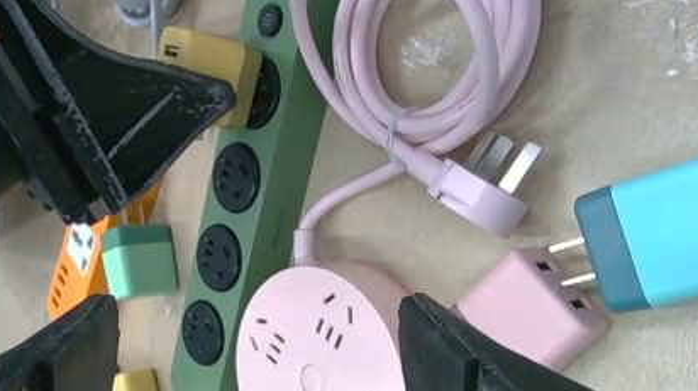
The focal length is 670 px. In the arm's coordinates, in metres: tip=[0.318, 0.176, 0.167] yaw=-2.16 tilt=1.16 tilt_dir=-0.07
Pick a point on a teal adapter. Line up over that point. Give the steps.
Teal adapter: pixel (676, 231)
Spot straight below the gripper: (535, 287)
Error right in the image ≈ 0.046 m
Error up in the image ≈ 0.018 m
Image right, in the arm's axes = (cos(yaw), sin(yaw)) = (cos(-2.16), sin(-2.16)) = (-0.556, -0.831)
Image up, in the arm's axes = (-sin(yaw), cos(yaw)) = (0.831, -0.556)
Move = error right × image right + error up × image up = 0.046 × (-0.556, -0.831) + 0.018 × (0.831, -0.556) = (-0.011, -0.048) m
Goal = tip + move = (0.318, 0.176) + (-0.011, -0.048) = (0.307, 0.128) m
Length of the move = √((-0.011)² + (-0.048)²) = 0.049 m
Lined up before the move (within 0.02 m)? 0.049 ≥ 0.02, so no
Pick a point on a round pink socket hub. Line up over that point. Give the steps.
Round pink socket hub: pixel (321, 371)
Spot straight below the gripper: (535, 287)
Error right in the image ≈ -0.102 m
Error up in the image ≈ -0.042 m
Image right, in the arm's axes = (cos(yaw), sin(yaw)) = (cos(-2.16), sin(-2.16)) = (-0.556, -0.831)
Image up, in the arm's axes = (-sin(yaw), cos(yaw)) = (0.831, -0.556)
Move = error right × image right + error up × image up = -0.102 × (-0.556, -0.831) + (-0.042) × (0.831, -0.556) = (0.022, 0.108) m
Goal = tip + move = (0.318, 0.176) + (0.022, 0.108) = (0.340, 0.284) m
Length of the move = √(0.022² + 0.108²) = 0.110 m
Lined up before the move (within 0.02 m)? 0.110 ≥ 0.02, so no
